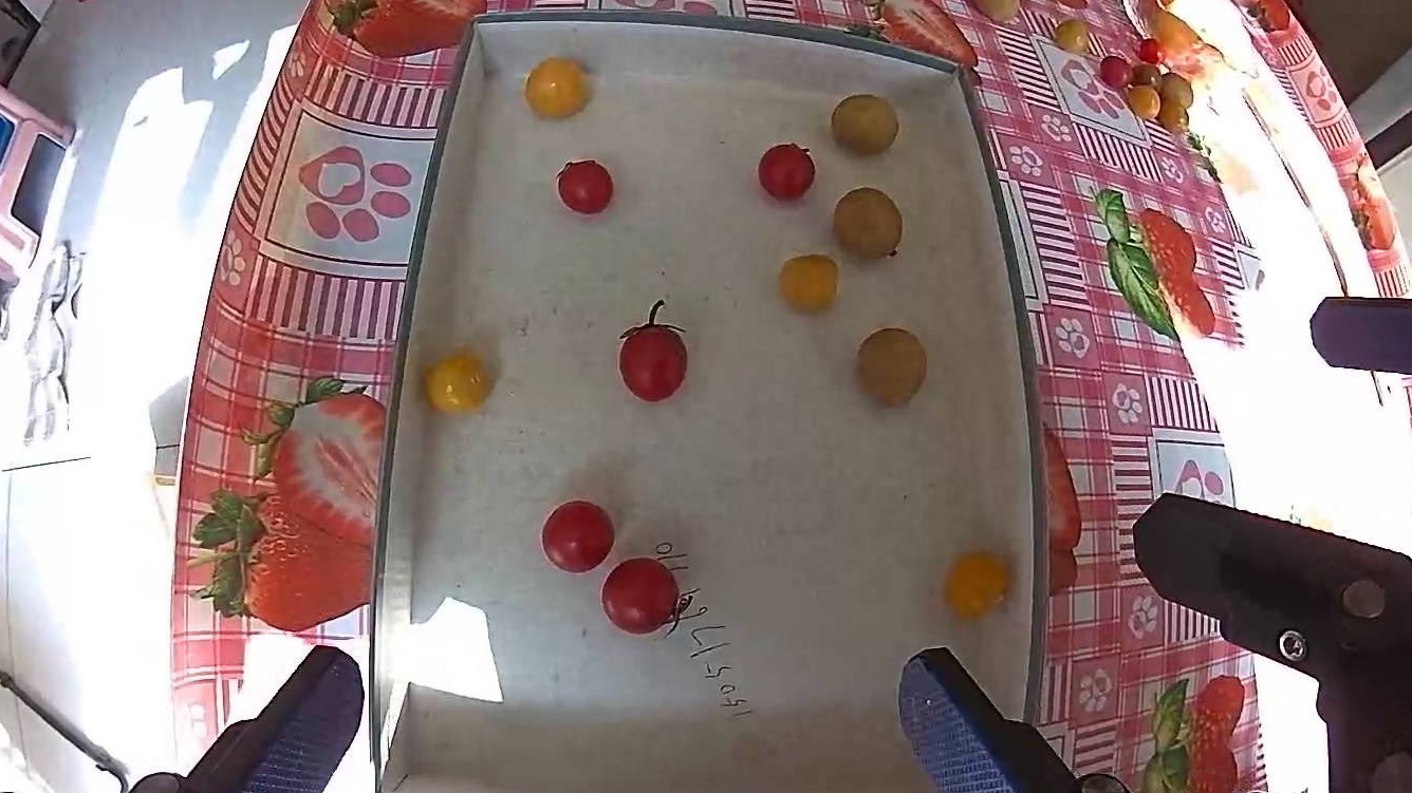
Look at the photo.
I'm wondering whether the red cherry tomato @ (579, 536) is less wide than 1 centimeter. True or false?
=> False.
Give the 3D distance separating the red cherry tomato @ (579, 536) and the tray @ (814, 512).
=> 8.0 centimeters.
